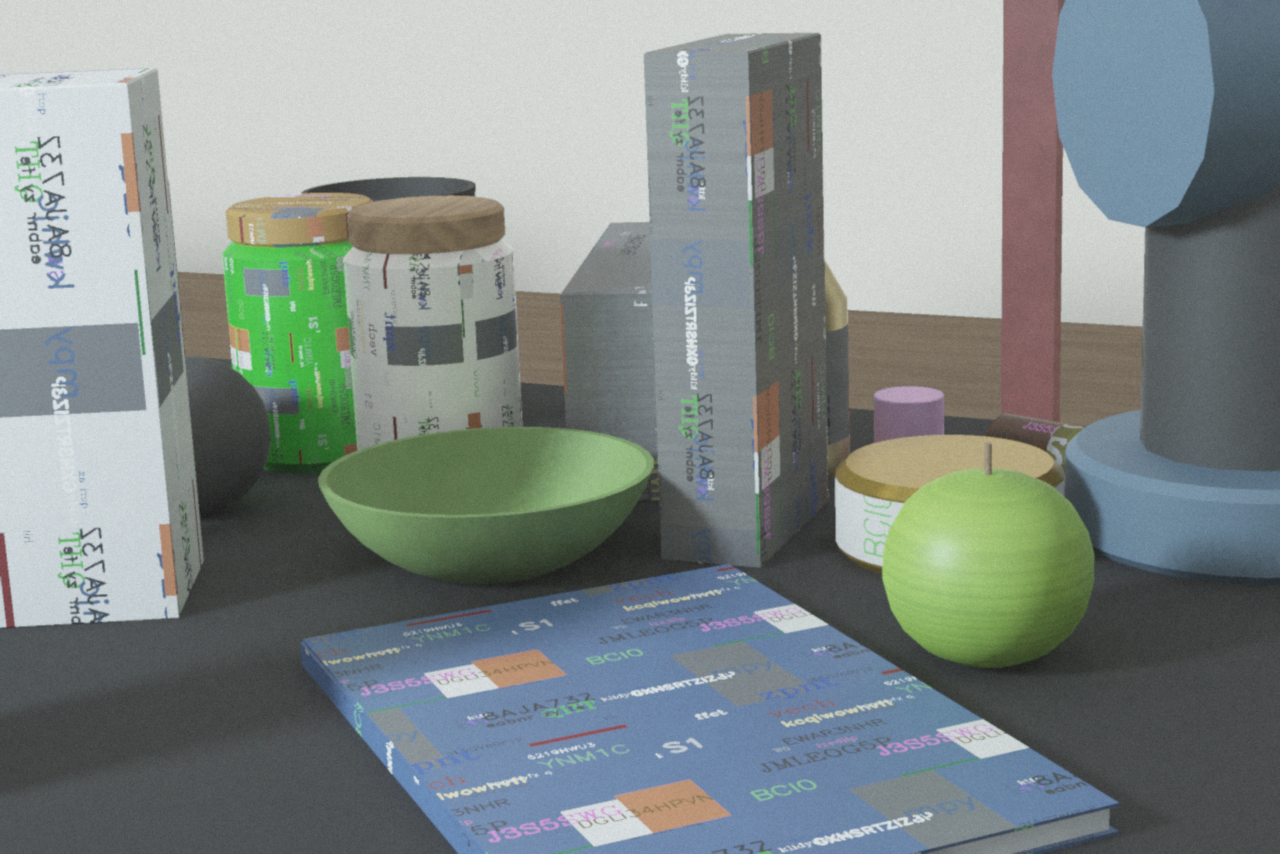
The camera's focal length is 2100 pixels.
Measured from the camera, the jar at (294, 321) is 91.2 cm away.
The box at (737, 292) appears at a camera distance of 75.6 cm.
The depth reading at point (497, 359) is 86.7 cm.
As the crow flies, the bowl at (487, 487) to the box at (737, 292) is 15.0 cm.
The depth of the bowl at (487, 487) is 84.5 cm.
